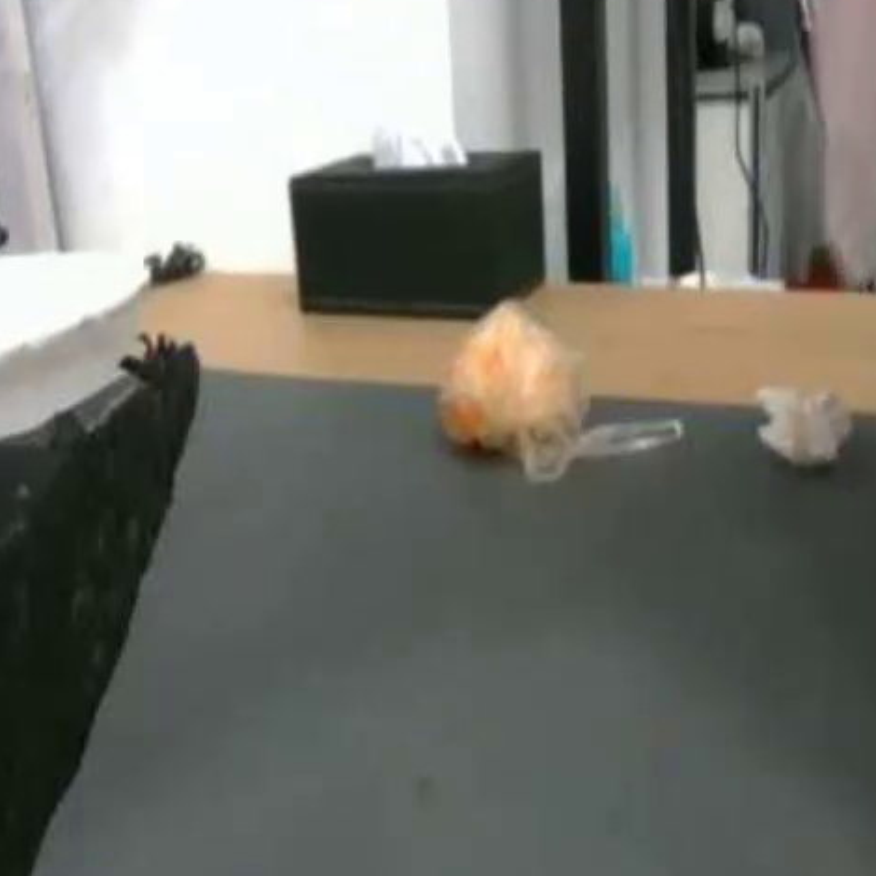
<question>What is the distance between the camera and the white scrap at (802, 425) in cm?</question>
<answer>47.8 centimetres</answer>
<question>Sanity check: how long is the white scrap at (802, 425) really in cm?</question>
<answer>4.6 centimetres</answer>
